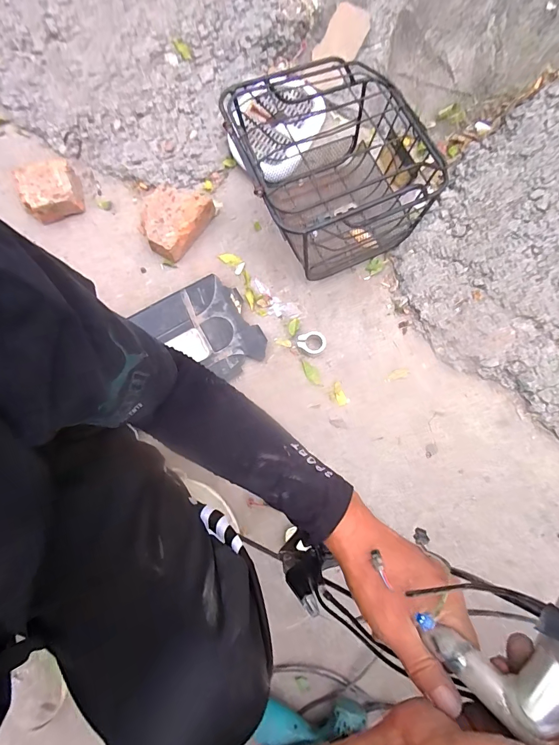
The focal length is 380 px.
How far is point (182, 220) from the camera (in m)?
0.764
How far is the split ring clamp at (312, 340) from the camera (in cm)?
71.3
